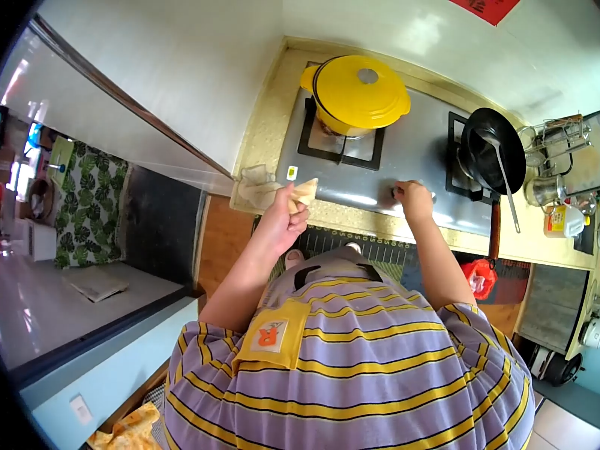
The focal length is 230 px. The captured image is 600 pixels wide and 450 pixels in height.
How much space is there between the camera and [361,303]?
1.005 feet

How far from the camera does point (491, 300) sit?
1458 millimetres

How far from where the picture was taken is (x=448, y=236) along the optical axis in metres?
0.603

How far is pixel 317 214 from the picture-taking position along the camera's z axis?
0.618 m

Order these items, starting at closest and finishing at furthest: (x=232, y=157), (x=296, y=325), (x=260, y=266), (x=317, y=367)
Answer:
(x=317, y=367)
(x=296, y=325)
(x=260, y=266)
(x=232, y=157)

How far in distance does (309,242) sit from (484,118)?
1170 mm

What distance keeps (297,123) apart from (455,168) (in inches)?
20.11

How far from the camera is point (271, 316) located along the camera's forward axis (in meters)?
0.283

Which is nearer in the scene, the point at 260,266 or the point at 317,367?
the point at 317,367

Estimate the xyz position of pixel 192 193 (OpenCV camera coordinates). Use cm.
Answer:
(-75.1, -21.0, 148.1)

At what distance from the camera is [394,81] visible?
40.6cm

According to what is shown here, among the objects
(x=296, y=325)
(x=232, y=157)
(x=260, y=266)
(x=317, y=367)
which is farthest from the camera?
(x=232, y=157)

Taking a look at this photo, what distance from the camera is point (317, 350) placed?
0.228 meters

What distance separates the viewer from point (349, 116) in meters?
0.421

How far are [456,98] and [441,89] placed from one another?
0.066m

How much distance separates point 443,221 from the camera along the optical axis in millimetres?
597

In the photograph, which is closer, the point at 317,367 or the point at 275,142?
the point at 317,367

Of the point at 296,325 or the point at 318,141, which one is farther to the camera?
the point at 318,141

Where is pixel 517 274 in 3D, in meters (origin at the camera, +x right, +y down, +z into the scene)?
(1.966, 0.502, 1.389)

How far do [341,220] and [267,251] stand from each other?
11.25 inches

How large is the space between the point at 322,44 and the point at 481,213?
73.7 centimetres

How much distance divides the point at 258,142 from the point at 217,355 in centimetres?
53.1

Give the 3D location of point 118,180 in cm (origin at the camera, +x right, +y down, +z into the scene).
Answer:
(-141.8, -31.6, 135.2)
